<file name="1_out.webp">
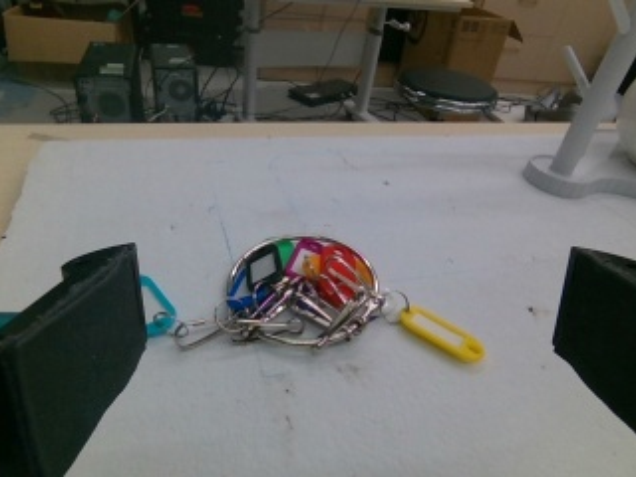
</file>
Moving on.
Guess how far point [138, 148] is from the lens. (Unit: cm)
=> about 36.4 cm
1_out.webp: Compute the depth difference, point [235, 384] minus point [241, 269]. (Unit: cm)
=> about -5.7 cm
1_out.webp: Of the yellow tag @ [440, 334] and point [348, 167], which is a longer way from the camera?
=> point [348, 167]
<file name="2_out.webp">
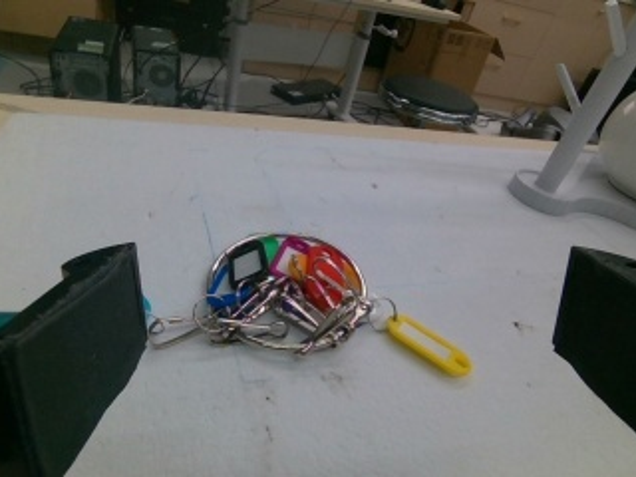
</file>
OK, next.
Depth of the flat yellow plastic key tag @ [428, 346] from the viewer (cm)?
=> about 22.8 cm
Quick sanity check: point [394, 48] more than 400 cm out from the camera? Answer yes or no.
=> no
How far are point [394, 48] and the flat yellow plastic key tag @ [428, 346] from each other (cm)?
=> about 245.7 cm
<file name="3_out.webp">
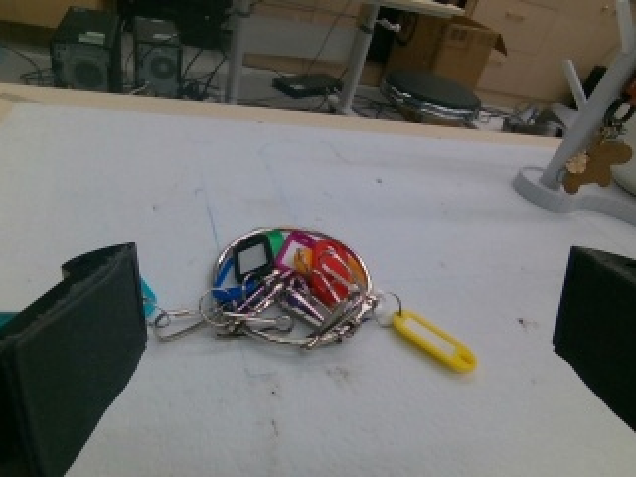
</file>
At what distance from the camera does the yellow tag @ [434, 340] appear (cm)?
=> about 22.9 cm
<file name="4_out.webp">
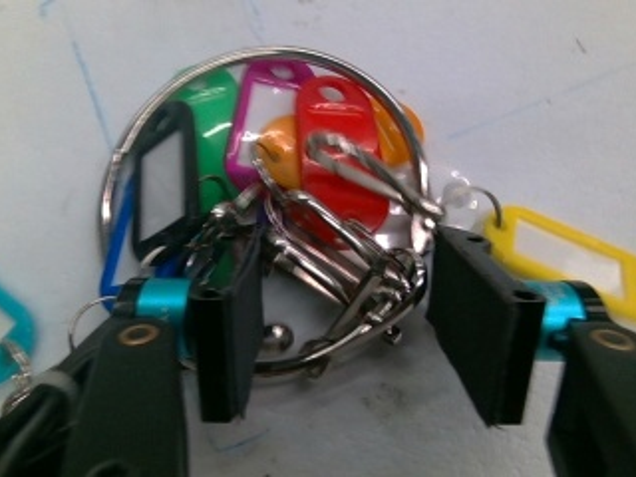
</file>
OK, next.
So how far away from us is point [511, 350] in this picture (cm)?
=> about 6.7 cm
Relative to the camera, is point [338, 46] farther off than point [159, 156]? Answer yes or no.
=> yes
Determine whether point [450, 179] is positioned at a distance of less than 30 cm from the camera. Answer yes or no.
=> yes
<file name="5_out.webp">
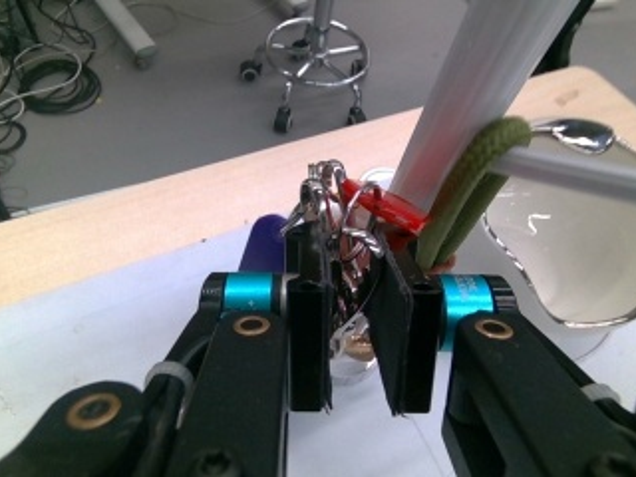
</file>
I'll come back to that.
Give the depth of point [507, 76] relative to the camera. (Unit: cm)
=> about 10.3 cm
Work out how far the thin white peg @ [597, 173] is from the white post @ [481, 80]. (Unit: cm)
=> about 3.3 cm
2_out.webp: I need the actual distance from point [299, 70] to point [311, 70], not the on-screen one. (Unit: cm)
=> about 6.6 cm
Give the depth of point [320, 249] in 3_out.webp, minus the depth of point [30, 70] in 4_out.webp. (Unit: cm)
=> 11.8 cm
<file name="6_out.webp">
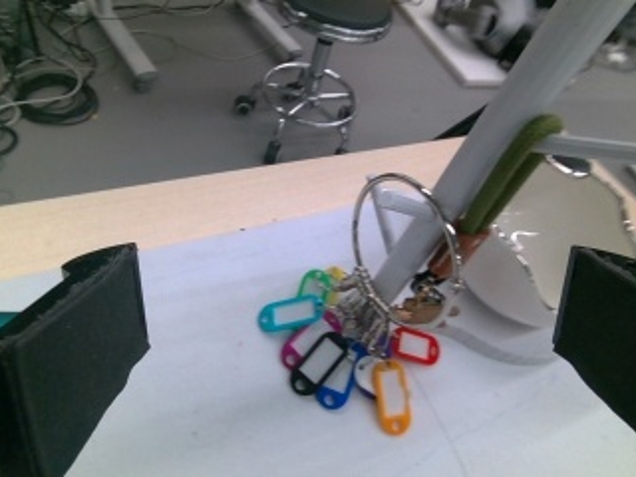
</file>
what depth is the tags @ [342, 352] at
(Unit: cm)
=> about 29.1 cm
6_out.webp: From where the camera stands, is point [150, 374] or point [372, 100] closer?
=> point [150, 374]
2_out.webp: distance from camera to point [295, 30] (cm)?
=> about 221.4 cm
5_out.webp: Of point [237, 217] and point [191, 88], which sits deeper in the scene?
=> point [191, 88]
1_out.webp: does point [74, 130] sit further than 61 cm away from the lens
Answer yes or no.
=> no
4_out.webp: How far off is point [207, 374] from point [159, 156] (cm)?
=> about 6.1 cm
